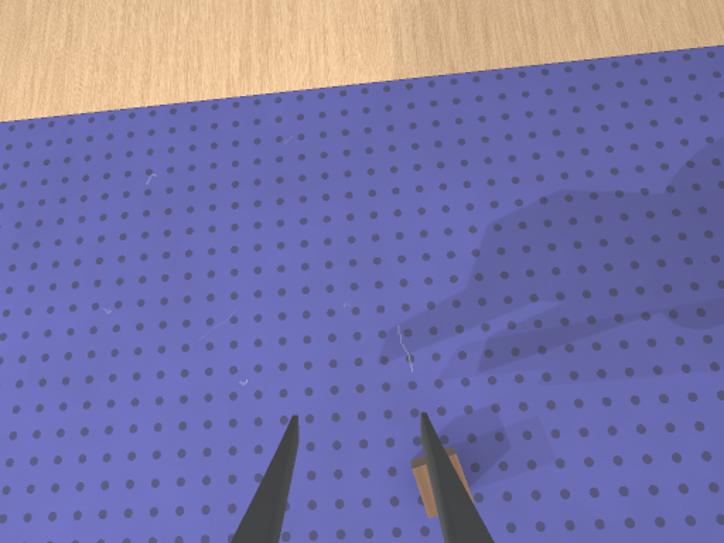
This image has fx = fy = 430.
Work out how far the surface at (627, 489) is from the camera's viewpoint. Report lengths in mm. 204
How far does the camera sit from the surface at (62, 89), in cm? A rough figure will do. 131
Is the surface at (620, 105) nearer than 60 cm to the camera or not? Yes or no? Yes.
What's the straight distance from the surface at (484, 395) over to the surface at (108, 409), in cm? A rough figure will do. 20
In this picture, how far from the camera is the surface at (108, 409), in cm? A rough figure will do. 23
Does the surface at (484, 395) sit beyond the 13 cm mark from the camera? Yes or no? Yes.
